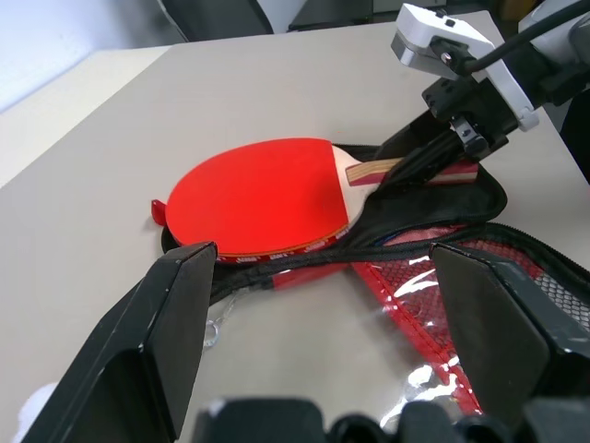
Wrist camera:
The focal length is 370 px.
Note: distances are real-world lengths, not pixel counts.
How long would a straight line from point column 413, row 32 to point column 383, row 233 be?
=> around 12.9cm
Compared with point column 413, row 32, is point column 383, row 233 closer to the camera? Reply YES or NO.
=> NO
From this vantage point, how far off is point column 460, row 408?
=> around 17.9cm
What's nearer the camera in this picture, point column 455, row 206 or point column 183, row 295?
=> point column 183, row 295
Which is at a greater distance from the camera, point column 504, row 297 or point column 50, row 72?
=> point column 50, row 72
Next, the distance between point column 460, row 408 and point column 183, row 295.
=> around 16.7cm
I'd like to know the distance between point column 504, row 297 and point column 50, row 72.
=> around 93.7cm
